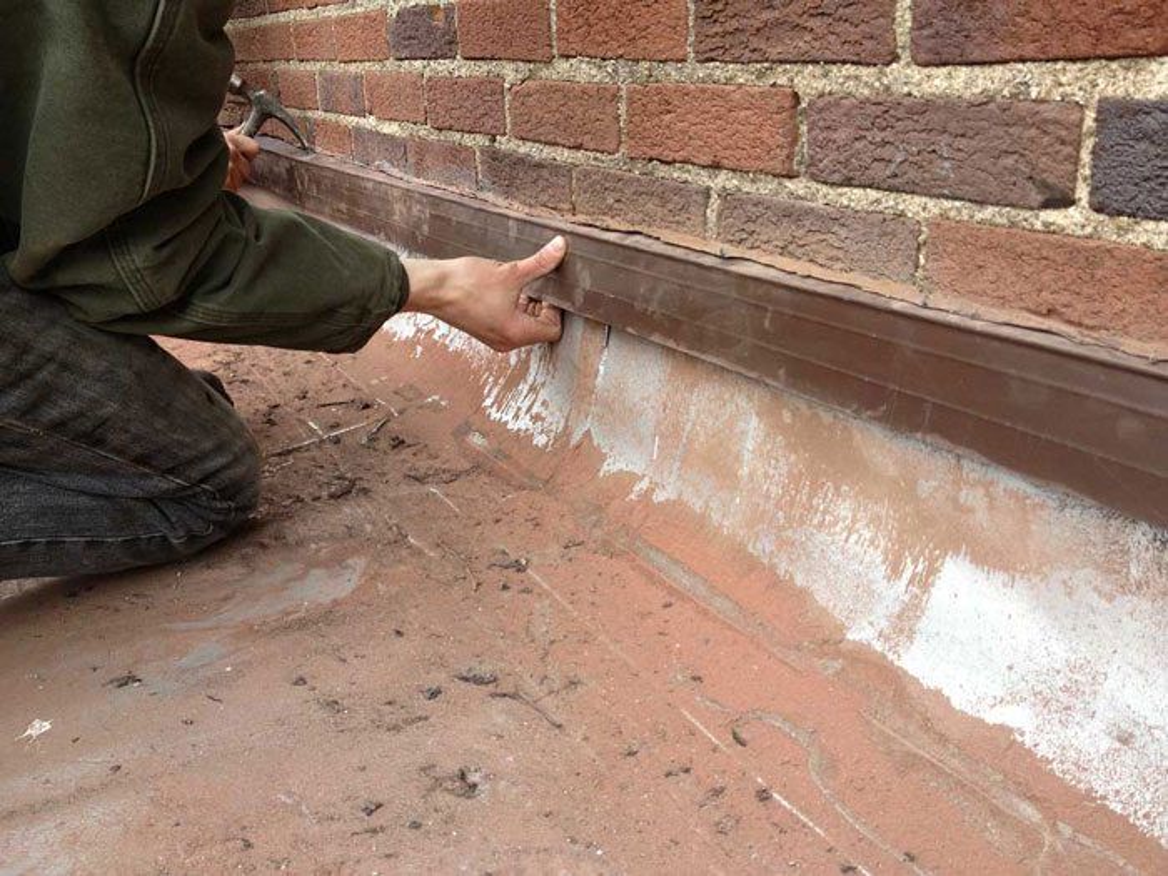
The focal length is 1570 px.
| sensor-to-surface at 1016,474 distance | 924 mm. |
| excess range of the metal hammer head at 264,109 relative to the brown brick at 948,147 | 772 mm. |
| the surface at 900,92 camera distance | 941 mm. |
